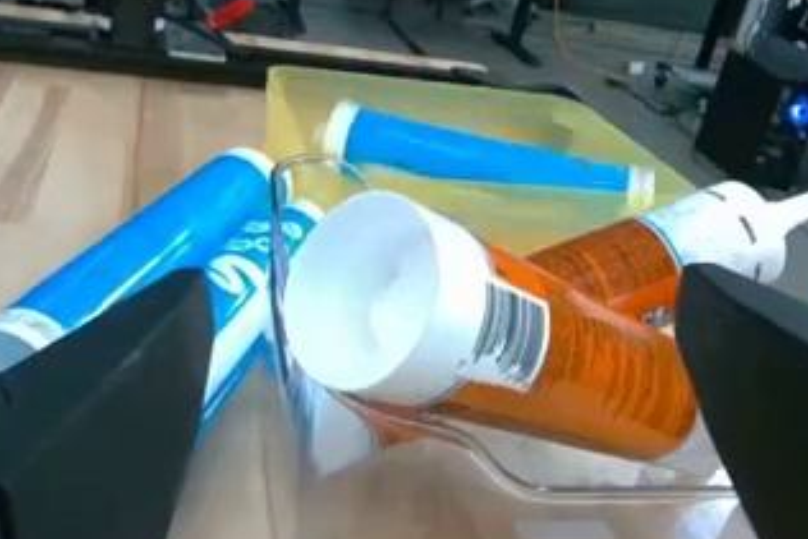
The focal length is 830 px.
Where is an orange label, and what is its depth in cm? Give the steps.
Pixel: (607, 402)
Opposite edges: (553, 437), (602, 308)
Size in the image = √((602 - 553)² + (437 - 308)²) = 138 px
Real size ≈ 3.9 cm
Depth = focal length × real size / size in the image = 830 × 3.9 / 138 = 23.5 cm
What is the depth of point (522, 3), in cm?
481.3
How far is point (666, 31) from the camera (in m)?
5.190
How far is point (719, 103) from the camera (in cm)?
352.9
